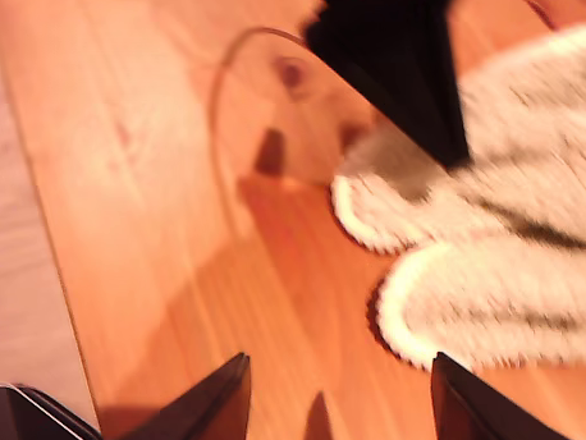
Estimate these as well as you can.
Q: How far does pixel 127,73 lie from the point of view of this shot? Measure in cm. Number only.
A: 32.7
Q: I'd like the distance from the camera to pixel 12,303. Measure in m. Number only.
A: 1.055
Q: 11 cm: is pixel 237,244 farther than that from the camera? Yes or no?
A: yes
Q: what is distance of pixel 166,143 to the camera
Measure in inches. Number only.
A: 12.0
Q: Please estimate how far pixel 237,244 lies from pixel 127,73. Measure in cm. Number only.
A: 12.2
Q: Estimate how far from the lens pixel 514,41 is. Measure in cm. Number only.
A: 37.3
